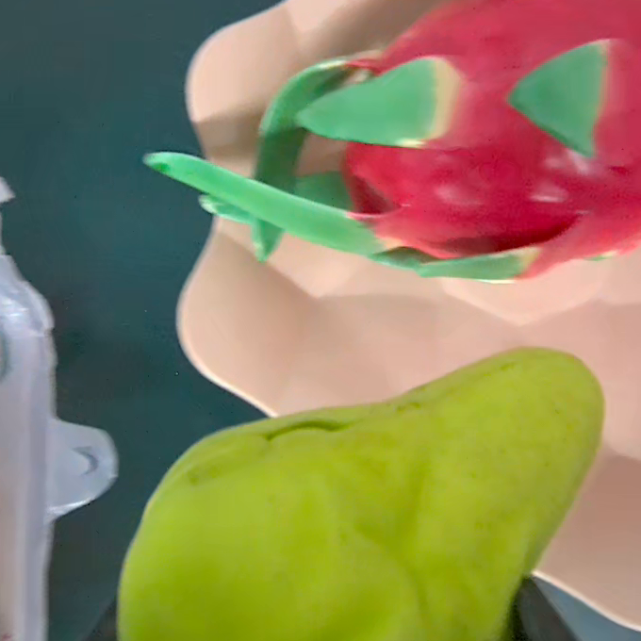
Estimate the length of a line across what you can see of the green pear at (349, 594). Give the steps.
True size ~ 5.3 cm
Edge pixels: (119, 594), (517, 594)
Apparent size = 517 - 119 = 398 px
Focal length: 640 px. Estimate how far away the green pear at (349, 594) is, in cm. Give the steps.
Depth = focal length * true size / apparent size = 640 * 5.3 / 398 = 8.5 cm
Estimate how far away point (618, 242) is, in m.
0.196
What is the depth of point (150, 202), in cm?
33.0
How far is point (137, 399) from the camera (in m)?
0.325
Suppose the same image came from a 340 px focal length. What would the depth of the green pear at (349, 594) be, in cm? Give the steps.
Depth = focal length * true size / apparent size = 340 * 5.3 / 398 = 4.5 cm
